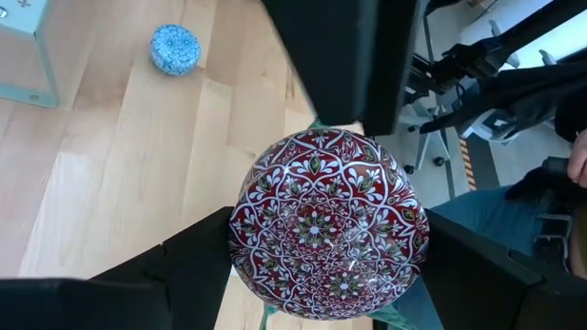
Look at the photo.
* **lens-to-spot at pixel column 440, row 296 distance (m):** 0.09
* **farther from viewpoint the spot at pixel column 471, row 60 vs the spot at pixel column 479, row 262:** spot at pixel column 471, row 60
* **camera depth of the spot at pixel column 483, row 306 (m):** 0.07
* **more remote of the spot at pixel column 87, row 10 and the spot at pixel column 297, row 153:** spot at pixel column 87, row 10
